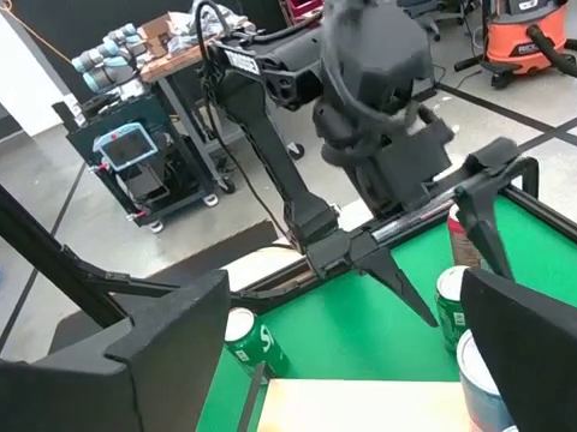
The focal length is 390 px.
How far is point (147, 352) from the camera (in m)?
0.062
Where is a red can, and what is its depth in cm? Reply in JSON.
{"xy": [467, 256], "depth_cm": 58.9}
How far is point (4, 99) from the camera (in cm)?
463.2
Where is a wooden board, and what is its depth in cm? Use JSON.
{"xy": [325, 406], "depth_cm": 40.2}
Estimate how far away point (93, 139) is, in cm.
237.1
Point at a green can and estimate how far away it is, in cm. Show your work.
Position in the image: (253, 347)
Endpoints: (238, 359), (270, 330)
Size in the image = sqrt((270 - 238)^2 + (359 - 330)^2) = 43 px
True size: about 6.0 cm
Distance from the camera = focal length * true size / size in the image = 390 * 6.0 / 43 = 54.4 cm
